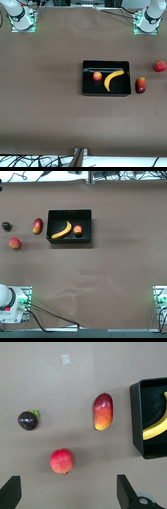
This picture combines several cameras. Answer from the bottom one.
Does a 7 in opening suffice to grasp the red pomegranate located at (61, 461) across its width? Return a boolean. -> true
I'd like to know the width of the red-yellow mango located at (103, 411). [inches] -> The estimated width of the red-yellow mango located at (103, 411) is 2.4 in.
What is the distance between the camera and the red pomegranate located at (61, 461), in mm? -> The red pomegranate located at (61, 461) appears at a camera distance of 516 mm.
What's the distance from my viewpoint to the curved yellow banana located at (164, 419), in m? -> The curved yellow banana located at (164, 419) sits 0.549 m from the camera.
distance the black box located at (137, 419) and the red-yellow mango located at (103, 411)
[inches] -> The estimated distance from the red-yellow mango located at (103, 411) to the black box located at (137, 419) is 4.3 in.
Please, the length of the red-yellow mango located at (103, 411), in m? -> The longest visible dimension of the red-yellow mango located at (103, 411) is 0.118 m.
